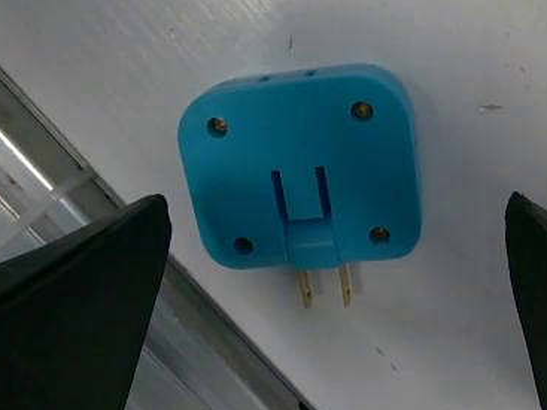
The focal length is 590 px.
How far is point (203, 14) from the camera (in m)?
0.17
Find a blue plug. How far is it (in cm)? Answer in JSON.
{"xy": [298, 157], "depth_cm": 15.8}
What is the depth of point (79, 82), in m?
0.18
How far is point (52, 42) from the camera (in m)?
0.17
